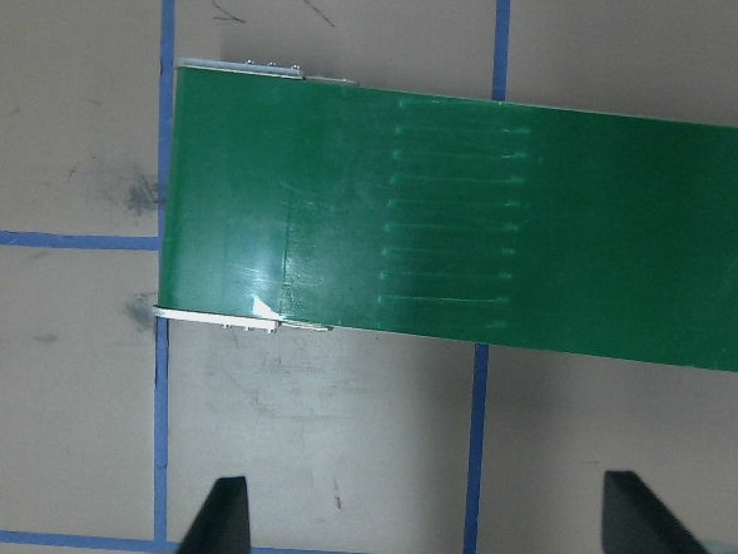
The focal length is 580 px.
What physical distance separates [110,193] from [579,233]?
0.334m

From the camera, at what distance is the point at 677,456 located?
436 mm

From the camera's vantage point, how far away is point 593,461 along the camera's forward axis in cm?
43.7

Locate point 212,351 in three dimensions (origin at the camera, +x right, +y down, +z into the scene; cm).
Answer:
(-11.9, 5.7, 44.1)

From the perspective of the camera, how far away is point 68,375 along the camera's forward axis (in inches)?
17.62

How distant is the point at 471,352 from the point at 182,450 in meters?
0.234

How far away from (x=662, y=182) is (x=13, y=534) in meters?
0.542

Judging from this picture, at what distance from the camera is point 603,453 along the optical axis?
43.6 centimetres

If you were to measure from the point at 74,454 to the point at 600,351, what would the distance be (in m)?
0.395

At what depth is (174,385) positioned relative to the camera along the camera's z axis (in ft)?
1.459

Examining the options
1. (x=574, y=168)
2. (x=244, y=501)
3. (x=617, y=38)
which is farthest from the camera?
(x=617, y=38)

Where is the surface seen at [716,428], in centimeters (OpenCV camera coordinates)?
(26.2, 11.4, 43.3)

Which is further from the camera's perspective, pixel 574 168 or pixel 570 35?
pixel 570 35

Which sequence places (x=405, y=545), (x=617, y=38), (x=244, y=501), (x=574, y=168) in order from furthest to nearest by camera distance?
(x=405, y=545) > (x=617, y=38) > (x=574, y=168) > (x=244, y=501)

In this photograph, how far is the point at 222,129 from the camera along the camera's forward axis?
36.0 cm

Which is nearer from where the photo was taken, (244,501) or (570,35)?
(244,501)

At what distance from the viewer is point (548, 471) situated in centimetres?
43.9

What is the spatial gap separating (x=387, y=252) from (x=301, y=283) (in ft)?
0.189

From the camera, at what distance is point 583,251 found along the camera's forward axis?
35.9 cm

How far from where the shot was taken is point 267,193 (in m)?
0.362

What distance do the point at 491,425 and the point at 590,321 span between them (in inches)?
4.87

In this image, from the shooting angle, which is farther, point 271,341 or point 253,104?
point 271,341

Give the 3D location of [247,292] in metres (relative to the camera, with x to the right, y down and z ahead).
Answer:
(-0.076, 0.010, 0.365)
